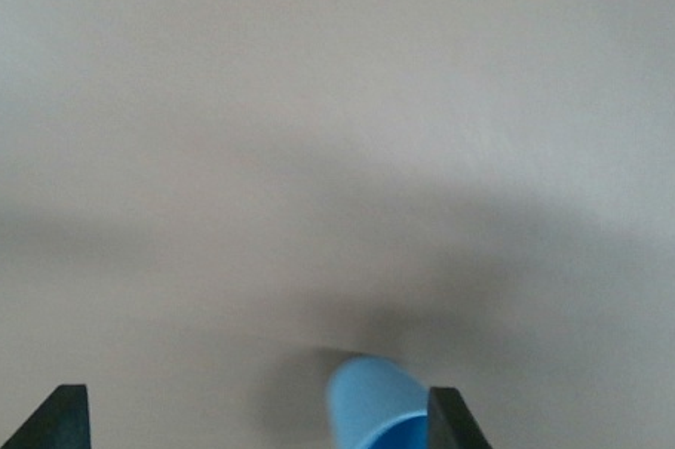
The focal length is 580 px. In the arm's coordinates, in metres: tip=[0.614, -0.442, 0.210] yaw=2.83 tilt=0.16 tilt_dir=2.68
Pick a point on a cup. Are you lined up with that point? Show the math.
Cup: pixel (376, 400)
Where the gripper would land: (227, 264)
Offset right in the picture ≈ 0.078 m
Offset up in the picture ≈ -0.067 m
Picture right, in the arm's axes = (cos(yaw), sin(yaw)) = (cos(2.83), sin(2.83)) = (-0.952, 0.307)
Picture up, in the arm's axes = (-sin(yaw), cos(yaw)) = (-0.307, -0.952)
Move = offset right × picture right + offset up × picture up = 0.078 × (-0.952, 0.307) + (-0.067) × (-0.307, -0.952) = (-0.054, 0.088) m
New position = tip + move = (0.614, -0.442) + (-0.054, 0.088) = (0.560, -0.354) m
Length of the move = √((-0.054)² + 0.088²) = 0.103 m
Lined up (within 0.02 m)? 0.103 ≥ 0.02, so no
